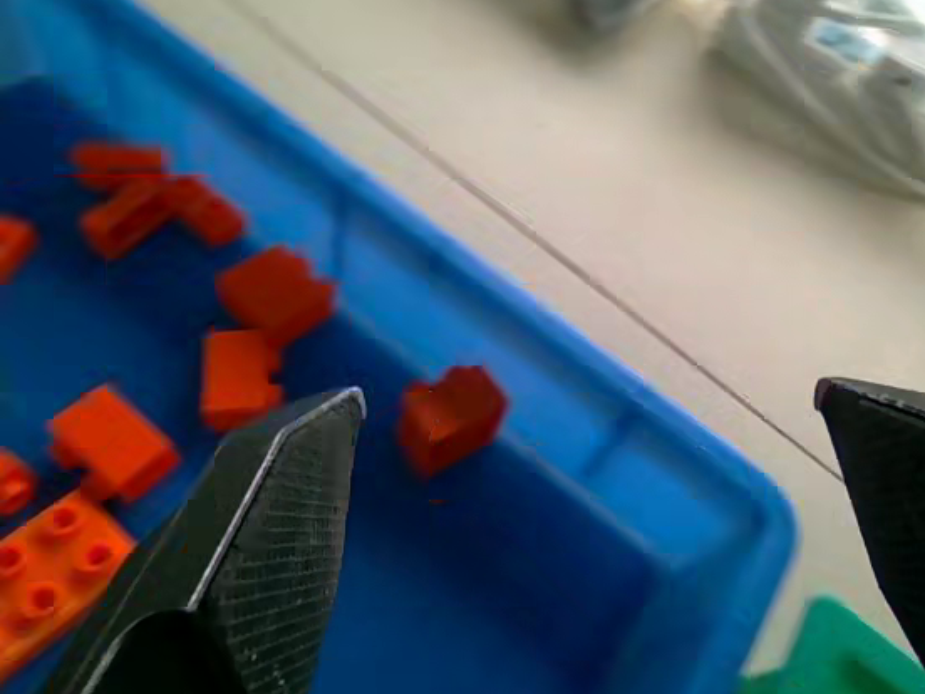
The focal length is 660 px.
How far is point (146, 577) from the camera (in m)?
0.056
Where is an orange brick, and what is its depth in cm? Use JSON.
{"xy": [103, 436], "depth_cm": 18.3}
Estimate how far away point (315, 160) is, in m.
0.209
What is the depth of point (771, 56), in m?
0.373
